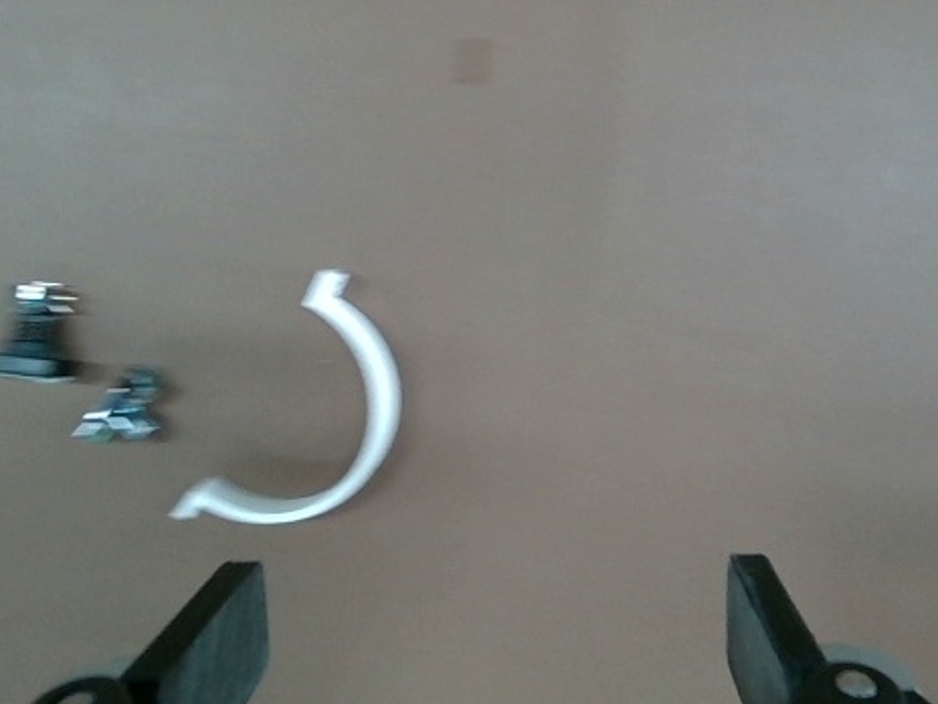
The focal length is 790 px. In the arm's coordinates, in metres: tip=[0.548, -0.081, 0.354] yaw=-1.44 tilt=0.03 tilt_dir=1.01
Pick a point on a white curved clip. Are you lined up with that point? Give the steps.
White curved clip: at (383, 407)
Where the gripper would land: (548, 335)
Error right in the image ≈ -0.111 m
Error up in the image ≈ -0.046 m
Image right, in the arm's axes = (cos(yaw), sin(yaw)) = (cos(-1.44), sin(-1.44)) = (0.130, -0.991)
Image up, in the arm's axes = (-sin(yaw), cos(yaw)) = (0.991, 0.130)
Move = error right × image right + error up × image up = -0.111 × (0.130, -0.991) + (-0.046) × (0.991, 0.130) = (-0.060, 0.104) m
Goal = tip + move = (0.548, -0.081) + (-0.060, 0.104) = (0.488, 0.023) m
Distance to move = √((-0.060)² + 0.104²) = 0.120 m
Lined up (within 0.02 m)? 0.120 ≥ 0.02, so no
